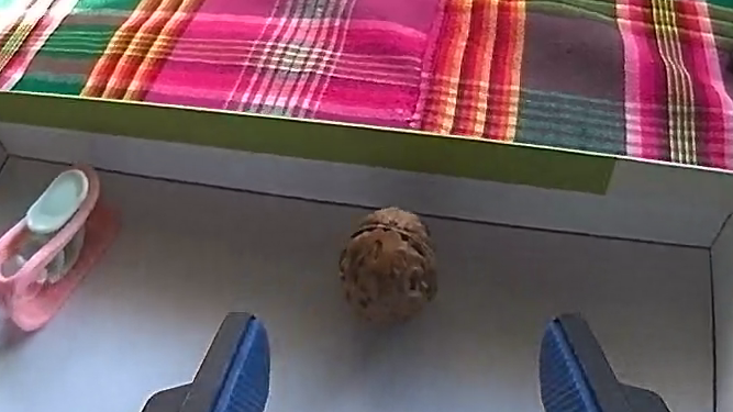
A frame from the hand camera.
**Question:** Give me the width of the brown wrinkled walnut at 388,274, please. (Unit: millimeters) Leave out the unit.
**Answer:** 22

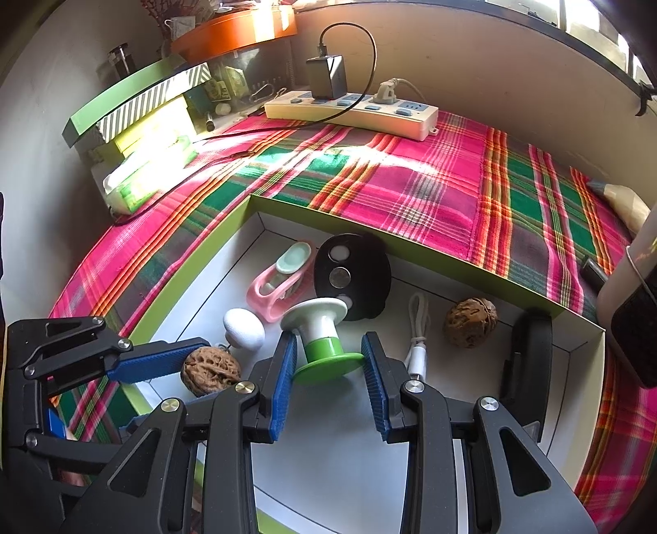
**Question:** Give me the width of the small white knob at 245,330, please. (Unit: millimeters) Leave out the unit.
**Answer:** 22

